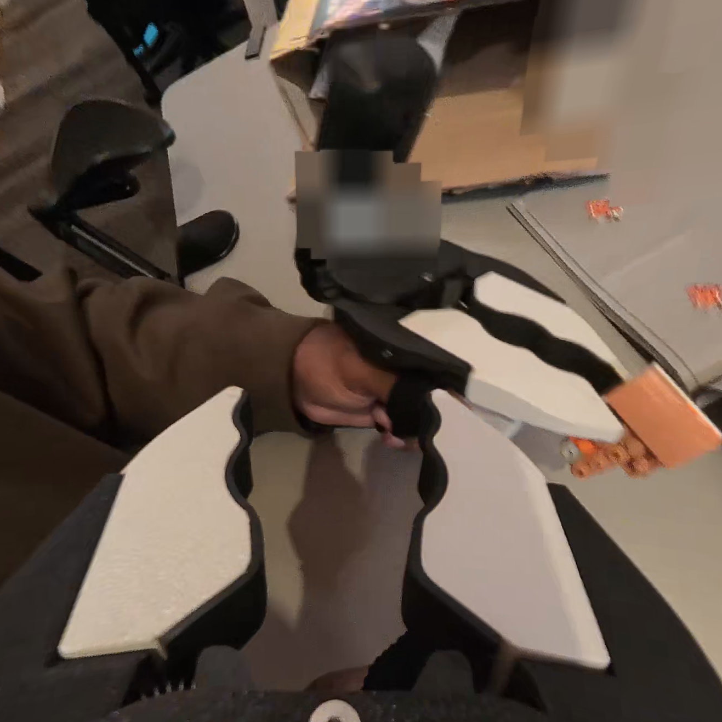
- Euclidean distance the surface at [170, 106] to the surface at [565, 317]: 54.4 cm
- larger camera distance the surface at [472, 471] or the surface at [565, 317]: the surface at [565, 317]
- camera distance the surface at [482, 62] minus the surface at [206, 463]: 33.9 cm
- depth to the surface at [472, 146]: 39.3 cm
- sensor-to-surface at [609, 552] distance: 7.6 cm
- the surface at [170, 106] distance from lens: 55.3 cm
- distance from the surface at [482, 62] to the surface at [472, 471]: 44.2 cm
